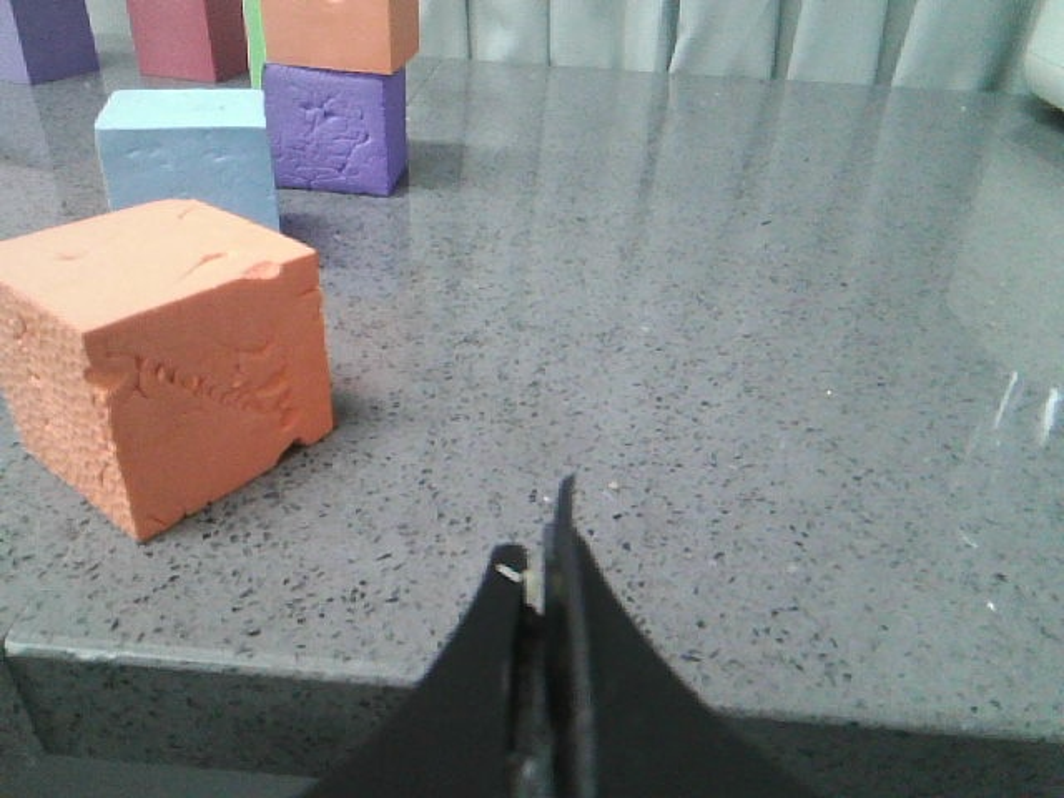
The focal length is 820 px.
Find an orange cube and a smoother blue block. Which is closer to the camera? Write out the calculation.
Orange cube: at (168, 356), depth: about 19.2 cm
Smoother blue block: at (188, 153), depth: about 30.5 cm
Compare the depths: 19.2 < 30.5
Answer: orange cube
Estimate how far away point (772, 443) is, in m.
0.255
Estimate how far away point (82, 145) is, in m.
0.466
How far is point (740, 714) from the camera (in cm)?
17.4
